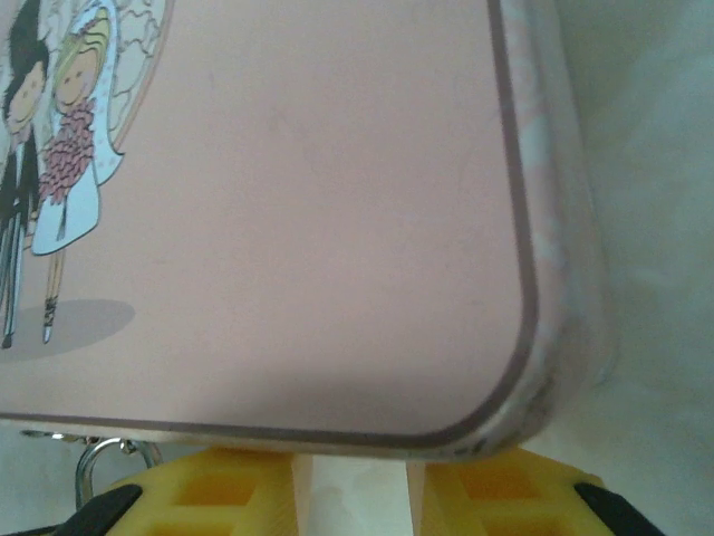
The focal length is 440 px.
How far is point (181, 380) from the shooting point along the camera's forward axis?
2.74 inches

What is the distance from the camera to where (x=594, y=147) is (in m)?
0.121

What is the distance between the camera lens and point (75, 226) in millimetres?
100

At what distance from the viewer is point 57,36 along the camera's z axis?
12.6 centimetres

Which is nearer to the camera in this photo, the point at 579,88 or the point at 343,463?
the point at 579,88

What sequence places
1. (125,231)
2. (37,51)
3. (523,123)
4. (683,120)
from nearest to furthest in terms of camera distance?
(523,123), (125,231), (683,120), (37,51)

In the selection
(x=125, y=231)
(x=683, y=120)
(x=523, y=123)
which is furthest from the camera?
(x=683, y=120)

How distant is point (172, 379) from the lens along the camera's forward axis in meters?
0.071

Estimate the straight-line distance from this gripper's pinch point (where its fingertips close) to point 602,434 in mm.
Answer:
63

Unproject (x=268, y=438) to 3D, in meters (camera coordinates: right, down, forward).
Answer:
(-0.012, 0.023, 0.061)

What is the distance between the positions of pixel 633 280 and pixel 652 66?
58 mm

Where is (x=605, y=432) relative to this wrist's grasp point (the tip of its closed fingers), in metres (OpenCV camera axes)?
(0.061, 0.005, 0.015)

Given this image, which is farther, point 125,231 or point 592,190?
point 592,190

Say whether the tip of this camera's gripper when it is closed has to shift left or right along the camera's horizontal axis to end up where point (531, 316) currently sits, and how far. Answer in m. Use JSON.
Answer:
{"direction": "right", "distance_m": 0.018}

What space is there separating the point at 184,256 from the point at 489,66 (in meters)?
0.056

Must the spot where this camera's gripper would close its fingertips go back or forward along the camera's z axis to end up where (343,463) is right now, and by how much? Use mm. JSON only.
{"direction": "forward", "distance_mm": 56}

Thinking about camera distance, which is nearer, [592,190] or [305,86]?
[305,86]

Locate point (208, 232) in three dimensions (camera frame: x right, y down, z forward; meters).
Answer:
(-0.025, -0.007, 0.073)

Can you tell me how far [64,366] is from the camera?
3.61 inches

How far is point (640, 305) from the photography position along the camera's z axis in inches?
4.27

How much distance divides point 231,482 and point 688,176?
0.404 ft

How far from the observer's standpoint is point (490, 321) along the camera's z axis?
50mm

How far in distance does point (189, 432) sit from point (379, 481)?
0.090 m

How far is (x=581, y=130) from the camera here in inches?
4.85

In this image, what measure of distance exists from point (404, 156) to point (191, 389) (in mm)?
47

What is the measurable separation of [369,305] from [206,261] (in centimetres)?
3.2

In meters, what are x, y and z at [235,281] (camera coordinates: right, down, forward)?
(-0.019, 0.001, 0.067)
